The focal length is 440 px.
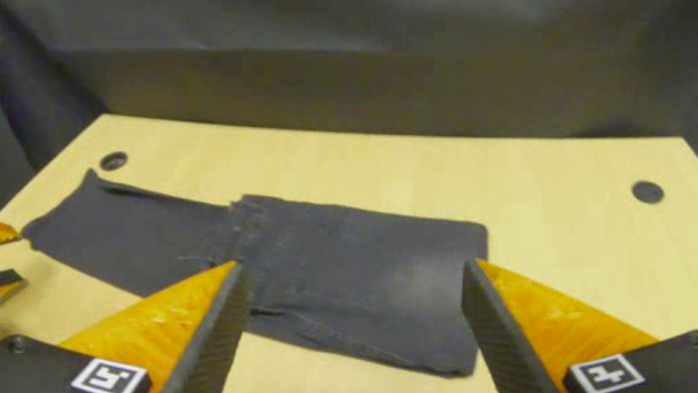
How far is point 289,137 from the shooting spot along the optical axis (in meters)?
0.689

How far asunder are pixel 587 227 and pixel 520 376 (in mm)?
466

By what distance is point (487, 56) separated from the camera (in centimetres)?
50.6

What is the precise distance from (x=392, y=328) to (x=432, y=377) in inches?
2.75

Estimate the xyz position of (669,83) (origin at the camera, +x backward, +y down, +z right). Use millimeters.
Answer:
(-500, -160, 491)

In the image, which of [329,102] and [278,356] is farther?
[329,102]

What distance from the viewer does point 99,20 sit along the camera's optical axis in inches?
22.01

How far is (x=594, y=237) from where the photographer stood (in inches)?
18.61

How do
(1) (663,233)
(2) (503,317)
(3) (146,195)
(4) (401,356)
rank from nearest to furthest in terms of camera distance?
(2) (503,317)
(4) (401,356)
(1) (663,233)
(3) (146,195)

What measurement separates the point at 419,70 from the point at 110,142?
56.7 centimetres

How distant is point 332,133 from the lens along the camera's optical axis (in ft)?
2.259

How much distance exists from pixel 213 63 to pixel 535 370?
2.025ft

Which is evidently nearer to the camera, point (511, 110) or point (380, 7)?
point (380, 7)

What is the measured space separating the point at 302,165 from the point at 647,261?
1.637 ft

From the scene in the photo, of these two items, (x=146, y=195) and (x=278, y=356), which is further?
(x=146, y=195)

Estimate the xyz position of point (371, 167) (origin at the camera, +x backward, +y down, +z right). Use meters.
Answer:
(-0.618, -0.047, 0.032)

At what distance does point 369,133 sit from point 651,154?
47.4 centimetres

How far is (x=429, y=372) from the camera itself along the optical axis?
37.2 centimetres

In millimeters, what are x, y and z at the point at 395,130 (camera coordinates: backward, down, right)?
(-659, -116, 73)

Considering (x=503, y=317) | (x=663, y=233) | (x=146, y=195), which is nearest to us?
(x=503, y=317)

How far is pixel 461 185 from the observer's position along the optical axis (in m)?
0.576

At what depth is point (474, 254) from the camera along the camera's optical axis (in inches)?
18.10

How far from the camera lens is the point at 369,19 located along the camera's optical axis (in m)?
0.488
